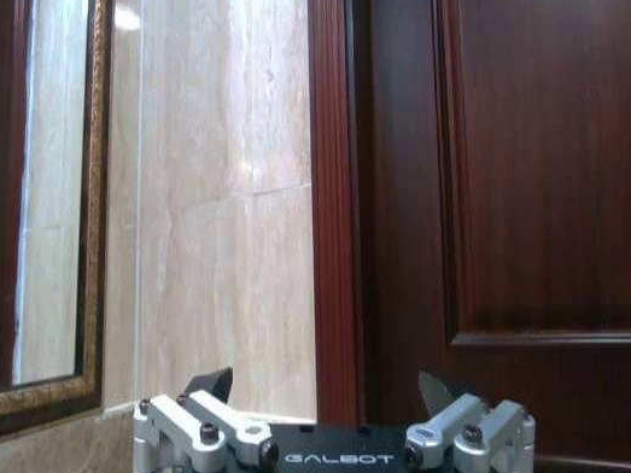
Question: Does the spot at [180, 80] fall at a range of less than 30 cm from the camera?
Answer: nope

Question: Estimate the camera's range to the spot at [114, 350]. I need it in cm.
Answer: 72.4 cm

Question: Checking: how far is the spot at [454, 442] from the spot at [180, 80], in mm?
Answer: 791 mm

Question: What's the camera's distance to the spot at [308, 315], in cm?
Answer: 64.5 cm

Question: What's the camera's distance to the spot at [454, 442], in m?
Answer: 0.130 m

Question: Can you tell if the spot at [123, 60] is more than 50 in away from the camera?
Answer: nope

